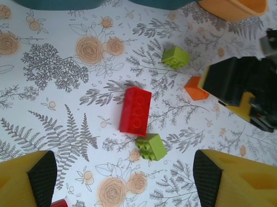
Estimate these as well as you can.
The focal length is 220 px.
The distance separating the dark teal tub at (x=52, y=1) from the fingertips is 8 inches.
